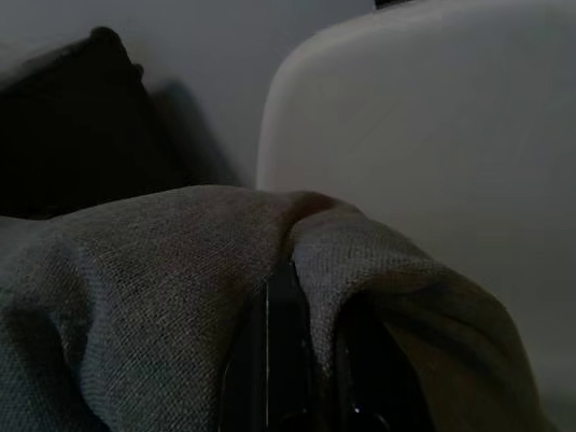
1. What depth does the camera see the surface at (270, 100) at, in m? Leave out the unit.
0.359
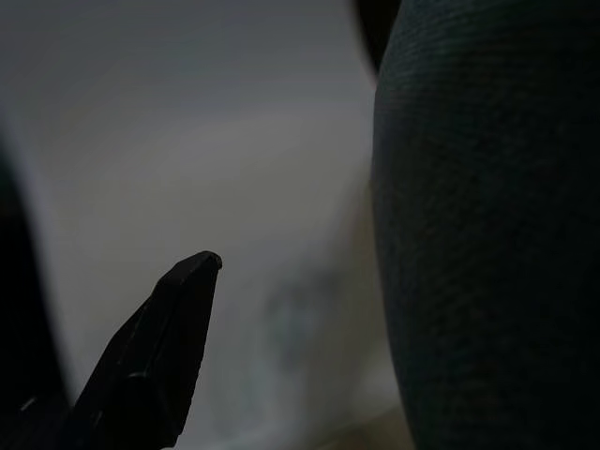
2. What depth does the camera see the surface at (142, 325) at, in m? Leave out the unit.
0.079
